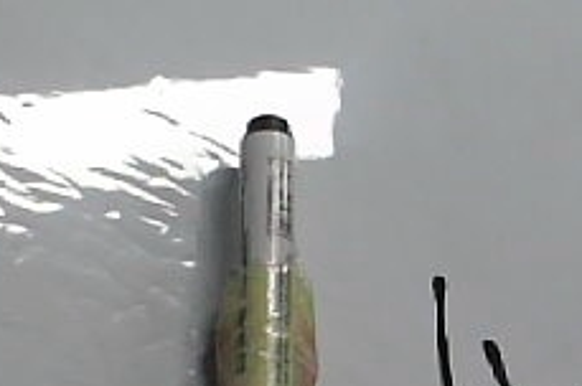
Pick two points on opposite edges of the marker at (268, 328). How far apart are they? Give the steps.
True size ≈ 2.6 cm
Endpoints: (217, 328), (313, 328)
Size in the image = 313 − 217 = 96 px
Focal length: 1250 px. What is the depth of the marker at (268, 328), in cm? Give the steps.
Depth = focal length × true size ÷ size in the image = 1250 × 2.6 ÷ 96 = 33.9 cm
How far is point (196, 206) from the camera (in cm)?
35.7
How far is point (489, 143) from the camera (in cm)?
40.9
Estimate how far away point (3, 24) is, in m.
0.353
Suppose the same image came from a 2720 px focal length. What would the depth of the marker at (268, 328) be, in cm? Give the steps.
Depth = focal length × true size ÷ size in the image = 2720 × 2.6 ÷ 96 = 73.7 cm
